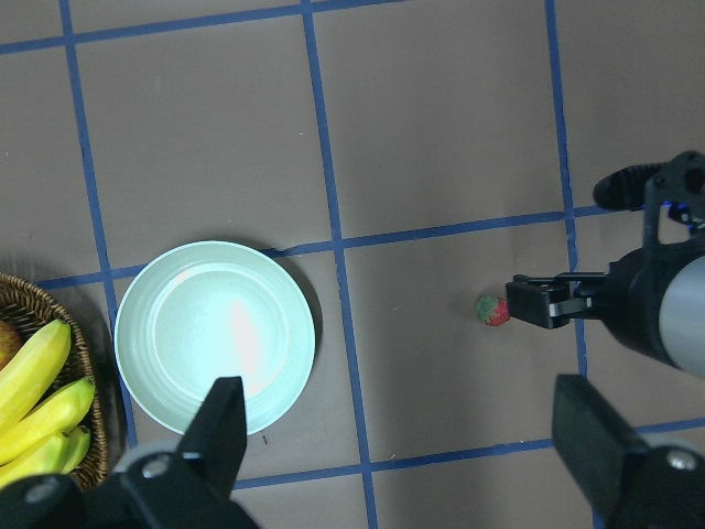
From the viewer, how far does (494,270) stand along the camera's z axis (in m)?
0.53

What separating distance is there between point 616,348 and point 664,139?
0.22 meters

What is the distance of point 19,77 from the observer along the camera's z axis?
19.86 inches

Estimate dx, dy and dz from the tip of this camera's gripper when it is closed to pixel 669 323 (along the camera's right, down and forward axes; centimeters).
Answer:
(16.0, -0.5, 12.6)

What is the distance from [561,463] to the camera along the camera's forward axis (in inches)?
21.43

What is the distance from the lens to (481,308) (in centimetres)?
52.2

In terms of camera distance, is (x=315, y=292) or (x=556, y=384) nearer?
(x=556, y=384)

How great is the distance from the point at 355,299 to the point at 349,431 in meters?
0.14

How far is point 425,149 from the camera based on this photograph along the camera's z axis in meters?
0.52

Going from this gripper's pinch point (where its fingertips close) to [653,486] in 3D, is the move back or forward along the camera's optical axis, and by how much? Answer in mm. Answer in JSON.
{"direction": "back", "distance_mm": 67}

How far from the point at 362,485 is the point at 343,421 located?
0.238 ft

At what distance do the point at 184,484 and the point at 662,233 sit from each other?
55.6 cm

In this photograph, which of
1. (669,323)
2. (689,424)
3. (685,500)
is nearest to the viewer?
(685,500)

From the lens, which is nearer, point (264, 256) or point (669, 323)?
point (669, 323)

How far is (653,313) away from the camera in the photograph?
0.964 ft

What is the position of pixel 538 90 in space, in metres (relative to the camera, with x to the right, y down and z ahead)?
(0.176, -0.171, 0.513)

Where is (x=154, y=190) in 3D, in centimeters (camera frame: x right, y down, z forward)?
(-20.6, -7.2, 51.5)

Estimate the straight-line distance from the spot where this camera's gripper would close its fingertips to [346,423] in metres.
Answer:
0.40

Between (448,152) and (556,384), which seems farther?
(448,152)

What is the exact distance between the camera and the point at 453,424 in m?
0.54

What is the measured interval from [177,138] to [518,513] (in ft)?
1.72

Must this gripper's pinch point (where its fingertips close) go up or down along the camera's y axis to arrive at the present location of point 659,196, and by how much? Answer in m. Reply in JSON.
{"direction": "up", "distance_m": 0.077}

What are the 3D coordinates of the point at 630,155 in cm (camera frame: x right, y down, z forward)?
(27.2, -10.8, 52.0)

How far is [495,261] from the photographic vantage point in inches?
20.72

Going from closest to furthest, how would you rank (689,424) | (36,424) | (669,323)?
(669,323), (36,424), (689,424)

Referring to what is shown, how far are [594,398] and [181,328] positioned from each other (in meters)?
0.46

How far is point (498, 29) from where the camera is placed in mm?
508
